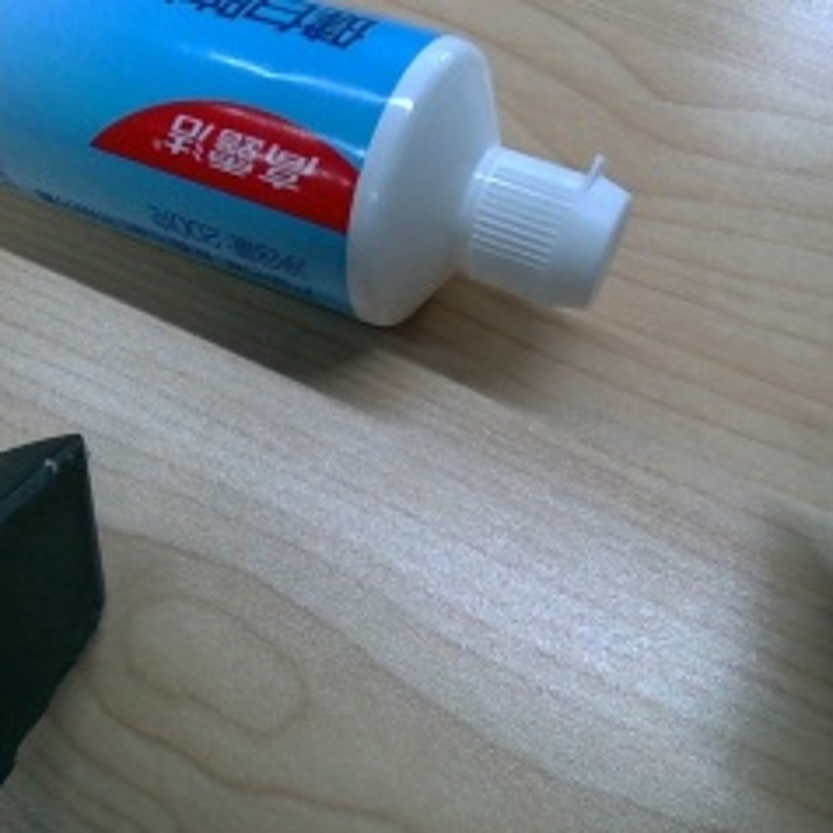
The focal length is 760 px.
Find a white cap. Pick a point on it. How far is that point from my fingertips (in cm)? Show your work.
Where the fingertips would meet: at (461, 463), depth ≈ 11.2 cm
White cap: at (547, 211), depth ≈ 9.1 cm
Ahead = object depth - fingertip depth = 9.1 - 11.2 = -2.1 cm
Right of the fingertips ≈ 0.9 cm
Down from the fingertips ≈ -3.1 cm
Straight-line distance = √(ahead² + right² + down²) = √((-2.1)² + 0.9² + (-3.1)²) = 3.9 cm
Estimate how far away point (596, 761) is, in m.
0.089
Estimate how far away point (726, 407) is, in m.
0.110
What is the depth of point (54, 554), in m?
0.073
